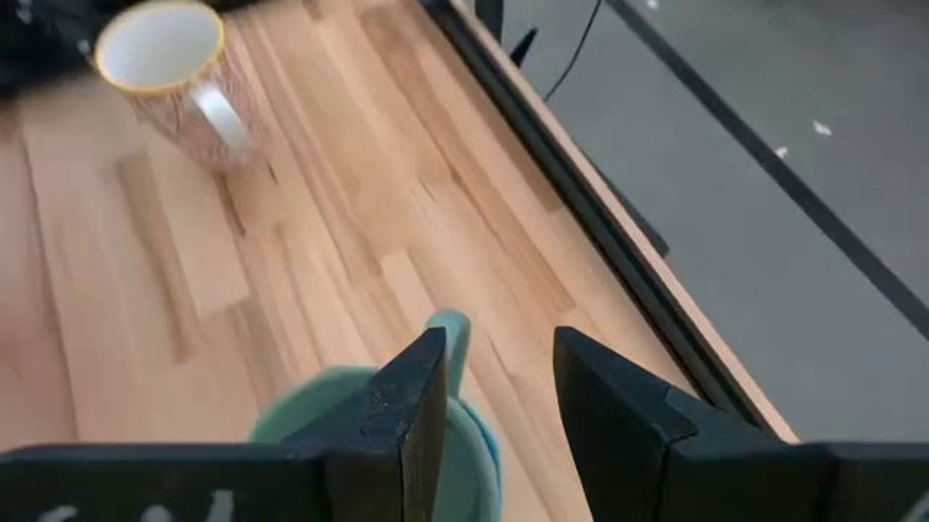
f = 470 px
If this photo is mirrored horizontally, which side of the handle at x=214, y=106 will the green mug be on, left or right?
A: left
B: right
Answer:
A
In 'from the camera, the handle is on the ___ of the green mug', which option is correct, right or left?
A: left
B: right
Answer:
A
If a depth image from this camera shows near things brighter, would the green mug appear darker than the handle?
A: no
B: yes
Answer:
A
If this image loads line by line from the top down, which of the green mug or the handle appears on screen first?
A: the handle
B: the green mug
Answer:
A
If I tell someone to run a cable straight from the camera to one object, which needs more cable, the green mug or the handle?
A: the green mug
B: the handle
Answer:
B
